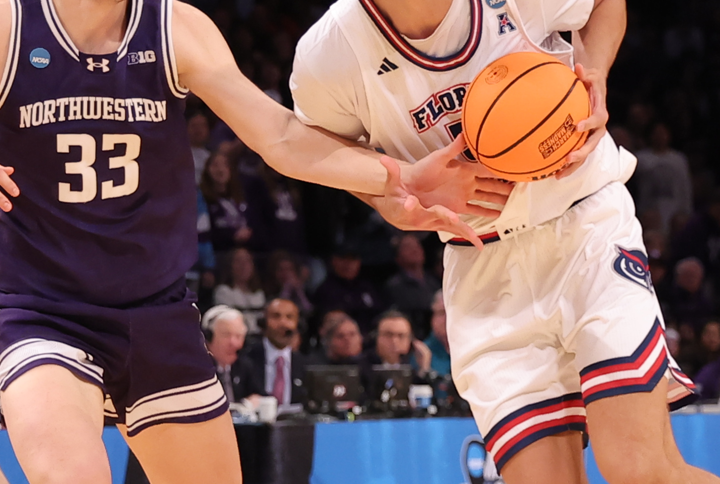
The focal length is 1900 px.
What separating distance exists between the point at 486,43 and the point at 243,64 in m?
11.5

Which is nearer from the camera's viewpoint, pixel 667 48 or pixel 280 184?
pixel 280 184

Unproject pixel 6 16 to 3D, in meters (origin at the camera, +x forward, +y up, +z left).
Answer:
(4.84, 0.58, 0.90)

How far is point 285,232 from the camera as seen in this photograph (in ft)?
49.2

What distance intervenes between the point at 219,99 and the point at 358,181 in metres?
0.44

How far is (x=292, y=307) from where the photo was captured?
1220 cm

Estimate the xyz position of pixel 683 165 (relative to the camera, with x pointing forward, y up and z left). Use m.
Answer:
(17.68, 0.70, -2.97)

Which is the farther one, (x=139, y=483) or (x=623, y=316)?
(x=139, y=483)

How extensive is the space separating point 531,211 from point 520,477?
27.9 inches

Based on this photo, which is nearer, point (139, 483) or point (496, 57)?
point (496, 57)

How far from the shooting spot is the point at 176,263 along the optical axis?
501 cm

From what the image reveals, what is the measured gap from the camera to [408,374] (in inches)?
459

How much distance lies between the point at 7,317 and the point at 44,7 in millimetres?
807

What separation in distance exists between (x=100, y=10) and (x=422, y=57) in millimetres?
864

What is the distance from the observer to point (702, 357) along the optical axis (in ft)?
46.9

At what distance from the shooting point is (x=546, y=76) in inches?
190

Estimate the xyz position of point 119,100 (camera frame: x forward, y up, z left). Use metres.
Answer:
(4.88, 0.37, 0.62)

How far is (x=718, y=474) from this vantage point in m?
12.9

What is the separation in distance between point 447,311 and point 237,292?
8.14 m

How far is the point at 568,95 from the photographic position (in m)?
4.84

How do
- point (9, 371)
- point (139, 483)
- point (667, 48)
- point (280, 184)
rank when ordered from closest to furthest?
point (9, 371)
point (139, 483)
point (280, 184)
point (667, 48)

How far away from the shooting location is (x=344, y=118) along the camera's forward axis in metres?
5.19

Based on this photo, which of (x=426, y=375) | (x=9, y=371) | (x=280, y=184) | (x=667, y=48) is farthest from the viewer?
(x=667, y=48)
